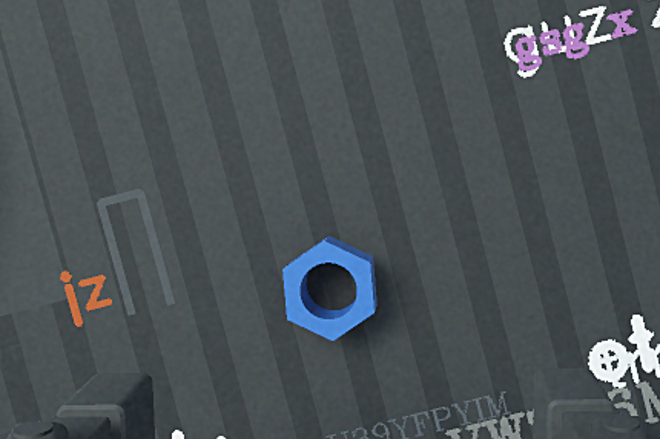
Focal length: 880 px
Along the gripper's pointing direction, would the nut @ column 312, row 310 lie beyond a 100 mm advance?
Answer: no
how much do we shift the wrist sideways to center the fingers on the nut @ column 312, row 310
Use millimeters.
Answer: left 11 mm
